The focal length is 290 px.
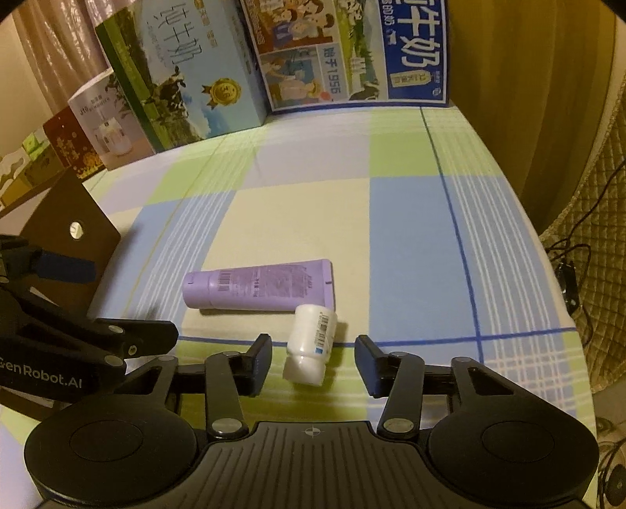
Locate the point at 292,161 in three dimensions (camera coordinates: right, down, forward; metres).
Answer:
(-0.024, -0.125, 0.322)

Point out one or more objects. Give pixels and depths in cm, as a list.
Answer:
- white bottle [310,345]: 16.7 cm
- purple tube [258,285]: 20.3 cm
- checked tablecloth [411,219]: 24.0 cm

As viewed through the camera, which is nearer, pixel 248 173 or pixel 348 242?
pixel 348 242

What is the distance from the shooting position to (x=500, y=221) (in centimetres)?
22.1

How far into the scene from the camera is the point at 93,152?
42.8cm

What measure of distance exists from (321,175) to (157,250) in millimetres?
191

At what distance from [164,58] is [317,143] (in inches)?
10.36

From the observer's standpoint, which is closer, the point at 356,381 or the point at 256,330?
the point at 356,381

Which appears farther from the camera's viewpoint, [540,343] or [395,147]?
[395,147]

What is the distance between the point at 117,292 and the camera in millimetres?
255

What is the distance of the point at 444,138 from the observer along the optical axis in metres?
0.308

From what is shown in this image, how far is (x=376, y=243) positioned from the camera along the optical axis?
0.231m

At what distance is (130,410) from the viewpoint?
5.4cm

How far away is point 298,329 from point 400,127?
297mm

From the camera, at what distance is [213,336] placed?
207mm

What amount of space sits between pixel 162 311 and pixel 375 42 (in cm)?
41.1

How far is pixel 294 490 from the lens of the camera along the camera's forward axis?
40 mm

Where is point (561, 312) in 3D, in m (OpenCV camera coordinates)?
(0.188, 0.032, 0.161)
